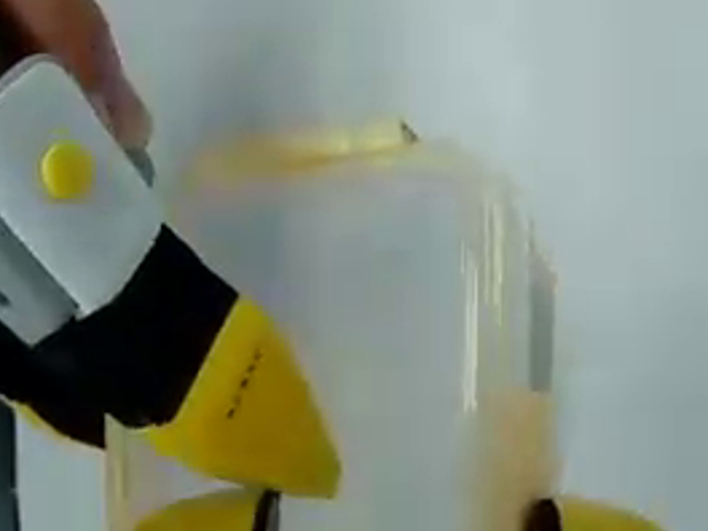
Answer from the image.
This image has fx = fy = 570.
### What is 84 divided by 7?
84 divided by 7 is 12.

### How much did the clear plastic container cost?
The photo can't tell me what the container cost.

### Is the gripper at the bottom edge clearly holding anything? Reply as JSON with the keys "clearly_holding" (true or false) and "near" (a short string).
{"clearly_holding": false, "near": "clear plastic container"}

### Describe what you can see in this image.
A clear, rounded-corner plastic container with a yellowish tint at its edges sits on a pale, plain surface. On the left, a hand is next to a grey, black and yellow object that reaches over the container. Parts of two yellow gripper fingertips show at the bottom edge.

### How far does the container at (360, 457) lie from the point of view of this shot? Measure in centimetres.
19.9 centimeters

